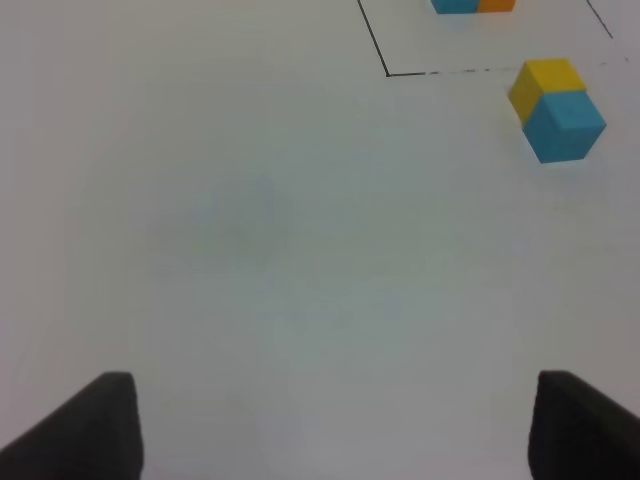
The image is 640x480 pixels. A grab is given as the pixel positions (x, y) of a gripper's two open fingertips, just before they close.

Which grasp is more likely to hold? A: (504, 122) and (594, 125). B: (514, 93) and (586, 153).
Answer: A

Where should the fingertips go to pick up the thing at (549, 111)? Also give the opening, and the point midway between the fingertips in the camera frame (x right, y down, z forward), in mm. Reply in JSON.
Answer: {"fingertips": [[518, 152], [610, 155]], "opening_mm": 76, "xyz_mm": [188, -70, 481]}

